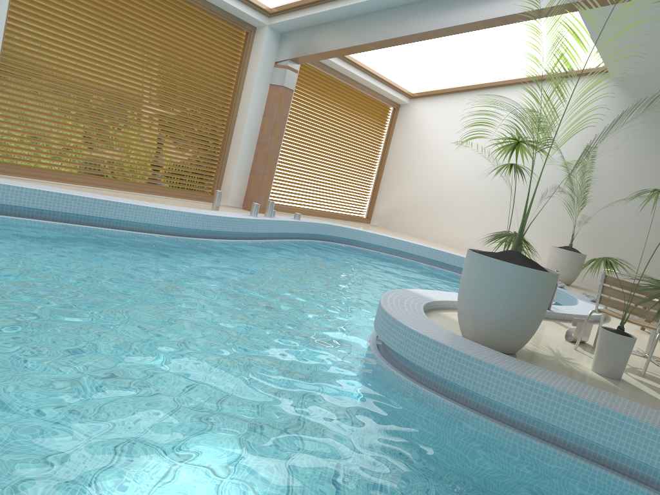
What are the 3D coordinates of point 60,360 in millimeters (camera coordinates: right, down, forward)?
(-1313, 551, 2782)

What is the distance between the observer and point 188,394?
276cm

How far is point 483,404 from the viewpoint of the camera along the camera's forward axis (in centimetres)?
351

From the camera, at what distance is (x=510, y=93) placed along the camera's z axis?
12.5 metres

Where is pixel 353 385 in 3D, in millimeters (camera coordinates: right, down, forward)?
(141, 829, 3427)

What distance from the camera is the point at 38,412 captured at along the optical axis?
7.42 feet

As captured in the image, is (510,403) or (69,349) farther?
(510,403)

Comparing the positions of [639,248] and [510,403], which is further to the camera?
[639,248]

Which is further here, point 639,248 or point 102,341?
point 639,248

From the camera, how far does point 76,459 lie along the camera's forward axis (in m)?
2.02

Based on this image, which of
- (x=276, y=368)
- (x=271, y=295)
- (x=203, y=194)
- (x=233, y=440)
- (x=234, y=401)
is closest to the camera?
(x=233, y=440)

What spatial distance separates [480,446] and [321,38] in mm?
7677

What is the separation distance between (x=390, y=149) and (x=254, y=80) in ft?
17.6

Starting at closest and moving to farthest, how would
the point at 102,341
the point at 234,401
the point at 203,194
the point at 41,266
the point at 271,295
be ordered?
the point at 234,401
the point at 102,341
the point at 41,266
the point at 271,295
the point at 203,194

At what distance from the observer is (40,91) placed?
7.20 meters

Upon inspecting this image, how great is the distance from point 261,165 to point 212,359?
271 inches

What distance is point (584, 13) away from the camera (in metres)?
3.44

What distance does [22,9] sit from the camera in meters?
6.72

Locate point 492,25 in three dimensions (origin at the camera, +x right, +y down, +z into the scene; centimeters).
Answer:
(225, -307, 790)

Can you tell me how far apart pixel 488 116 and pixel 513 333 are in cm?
974

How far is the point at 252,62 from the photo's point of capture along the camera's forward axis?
31.2ft

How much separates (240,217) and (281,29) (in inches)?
144

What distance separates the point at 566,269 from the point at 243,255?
658 cm
